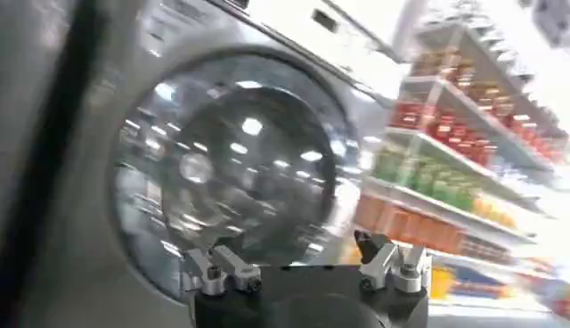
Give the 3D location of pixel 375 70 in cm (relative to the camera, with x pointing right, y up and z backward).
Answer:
(21.7, 24.7, -73.5)

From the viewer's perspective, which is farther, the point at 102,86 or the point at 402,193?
the point at 402,193

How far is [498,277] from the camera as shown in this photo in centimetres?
289.2

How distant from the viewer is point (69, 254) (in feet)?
1.723

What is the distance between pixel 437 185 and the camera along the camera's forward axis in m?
1.849

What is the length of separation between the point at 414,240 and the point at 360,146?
4.352ft

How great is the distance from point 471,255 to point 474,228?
0.740 ft

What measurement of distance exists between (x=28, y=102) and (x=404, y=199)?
173.5 cm

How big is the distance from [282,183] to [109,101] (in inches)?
14.97

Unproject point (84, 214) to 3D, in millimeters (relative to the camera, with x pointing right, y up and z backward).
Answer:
(-366, -80, -523)

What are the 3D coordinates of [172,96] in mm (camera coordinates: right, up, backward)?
(-217, 136, -548)

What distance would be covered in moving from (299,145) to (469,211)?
1.925 meters

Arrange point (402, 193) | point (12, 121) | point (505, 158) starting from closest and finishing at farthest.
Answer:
point (12, 121) < point (402, 193) < point (505, 158)

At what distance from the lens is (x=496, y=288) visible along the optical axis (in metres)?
2.742

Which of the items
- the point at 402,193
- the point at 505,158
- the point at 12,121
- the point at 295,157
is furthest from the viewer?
the point at 505,158

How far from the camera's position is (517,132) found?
2107mm

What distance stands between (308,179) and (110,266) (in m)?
0.447

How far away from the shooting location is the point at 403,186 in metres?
1.689

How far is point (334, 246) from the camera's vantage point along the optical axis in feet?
2.567

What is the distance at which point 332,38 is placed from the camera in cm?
65.6

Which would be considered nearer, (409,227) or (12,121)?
(12,121)

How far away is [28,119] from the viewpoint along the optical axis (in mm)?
489

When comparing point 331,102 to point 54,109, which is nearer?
point 54,109
